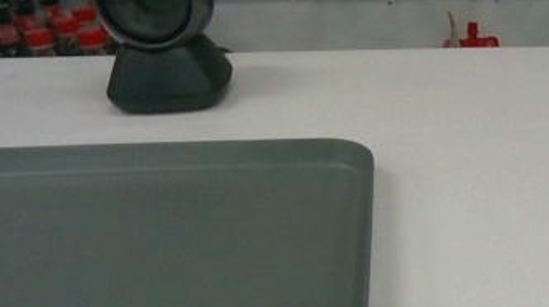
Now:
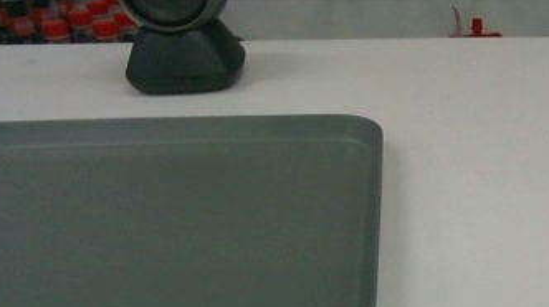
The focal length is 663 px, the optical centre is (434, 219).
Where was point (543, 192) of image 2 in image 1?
[543, 222]
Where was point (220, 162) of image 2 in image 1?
[204, 191]
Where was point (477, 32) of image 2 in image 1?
[472, 36]
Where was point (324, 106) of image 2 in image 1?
[314, 126]
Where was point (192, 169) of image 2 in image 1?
[174, 199]
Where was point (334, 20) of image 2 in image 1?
[327, 25]
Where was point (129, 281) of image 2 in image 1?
out of view
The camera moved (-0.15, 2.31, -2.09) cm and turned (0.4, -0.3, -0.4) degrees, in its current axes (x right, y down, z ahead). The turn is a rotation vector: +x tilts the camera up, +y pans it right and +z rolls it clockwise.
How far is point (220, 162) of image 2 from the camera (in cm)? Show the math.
Same point in image 1: (204, 191)
Lens distortion: small
Without the rotation = (204, 191) rotated by (-0.4, 0.3, 0.4) degrees = (208, 194)
Parallax in y = 194 - 162 = 32 px
Pixels from centre = 194 - 219 = -25 px
Depth = (focal length · move down - pixels from centre · move ahead) / parallax = (663 · 2.31 - (-25) · (-2.09)) / 32 = (1531.53 - 52.25) / 32 = 1479.28 / 32 = 46.2 cm
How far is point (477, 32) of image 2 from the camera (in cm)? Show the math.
Same point in image 1: (472, 36)
Lens distortion: small
Without the rotation = (472, 36) rotated by (-0.4, 0.3, 0.4) degrees = (477, 41)
Parallax in y = 41 - 32 = 9 px, too small to triangulate
Estimated depth ≈ 116.5 cm
